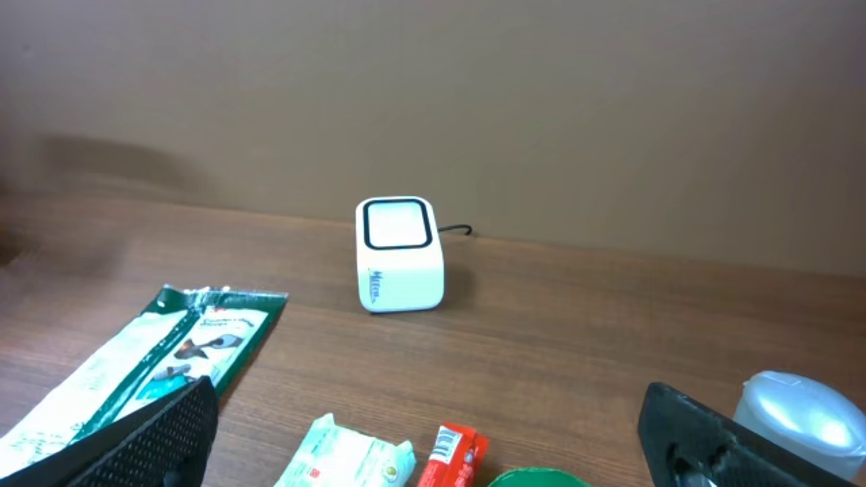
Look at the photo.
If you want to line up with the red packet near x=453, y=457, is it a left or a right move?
That's right.
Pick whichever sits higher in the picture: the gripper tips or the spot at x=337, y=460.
The gripper tips are higher in the picture.
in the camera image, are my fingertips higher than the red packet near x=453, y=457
Yes.
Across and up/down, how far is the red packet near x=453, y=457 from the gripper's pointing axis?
The gripper should go 1.5 centimeters to the right and 15.7 centimeters down.
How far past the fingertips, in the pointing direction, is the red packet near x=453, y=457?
Around 11.5 centimeters to go.
